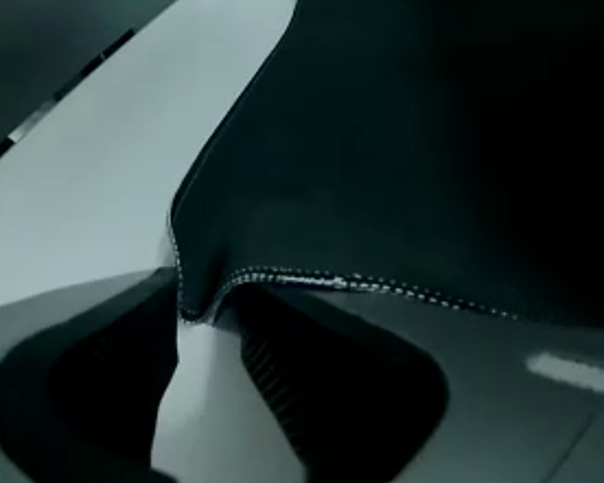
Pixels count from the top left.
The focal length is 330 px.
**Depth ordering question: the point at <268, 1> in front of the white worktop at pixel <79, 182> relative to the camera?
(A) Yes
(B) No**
B

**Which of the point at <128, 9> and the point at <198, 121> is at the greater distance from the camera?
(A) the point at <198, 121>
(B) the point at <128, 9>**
B

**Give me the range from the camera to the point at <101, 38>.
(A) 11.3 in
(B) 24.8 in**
A

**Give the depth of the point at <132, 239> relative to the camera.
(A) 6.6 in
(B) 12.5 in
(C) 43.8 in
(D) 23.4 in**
A

